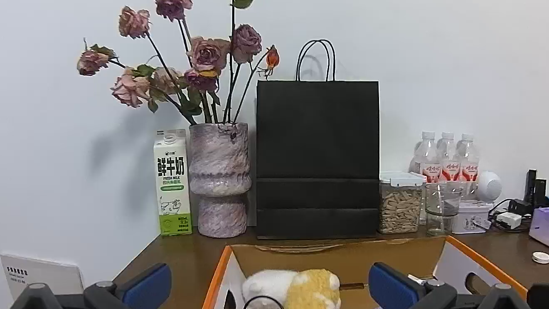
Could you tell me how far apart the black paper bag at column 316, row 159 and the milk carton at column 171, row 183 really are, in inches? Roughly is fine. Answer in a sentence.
A straight line from the black paper bag at column 316, row 159 to the milk carton at column 171, row 183 would be 12 inches long.

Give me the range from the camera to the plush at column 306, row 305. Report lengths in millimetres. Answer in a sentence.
Seen from the camera, the plush at column 306, row 305 lies at a depth of 303 millimetres.

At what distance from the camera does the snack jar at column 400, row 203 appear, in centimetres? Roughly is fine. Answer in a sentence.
The camera is separated from the snack jar at column 400, row 203 by 63 centimetres.

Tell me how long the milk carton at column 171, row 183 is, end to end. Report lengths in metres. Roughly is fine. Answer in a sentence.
The longest side of the milk carton at column 171, row 183 is approximately 0.23 metres.

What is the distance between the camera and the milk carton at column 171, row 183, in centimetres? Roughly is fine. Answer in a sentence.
From where the picture was taken, the milk carton at column 171, row 183 is about 65 centimetres away.

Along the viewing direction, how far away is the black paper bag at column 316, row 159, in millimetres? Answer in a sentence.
The black paper bag at column 316, row 159 lies at roughly 623 millimetres from the camera.

